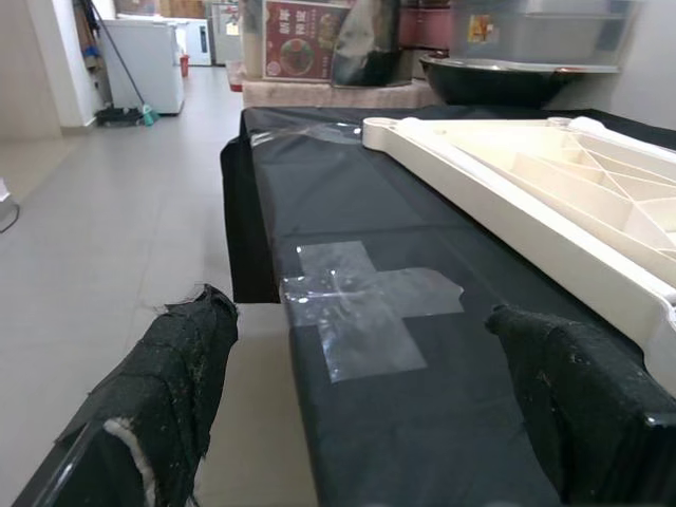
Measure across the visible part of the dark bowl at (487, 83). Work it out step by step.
True size ≈ 29.1 cm
Edge pixels: (427, 78), (560, 89)
Size in the image = √((560 − 427)² + (89 − 78)²) = 133 px
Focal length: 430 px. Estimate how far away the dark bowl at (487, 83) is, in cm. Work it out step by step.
Depth = focal length × true size ÷ size in the image = 430 × 29.1 ÷ 133 = 94.1 cm
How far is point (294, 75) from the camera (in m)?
1.16
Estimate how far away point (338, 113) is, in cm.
80.7
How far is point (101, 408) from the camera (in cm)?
6.3
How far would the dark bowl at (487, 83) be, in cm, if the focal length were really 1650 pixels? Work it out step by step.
Depth = focal length × true size ÷ size in the image = 1650 × 29.1 ÷ 133 = 361.0 cm
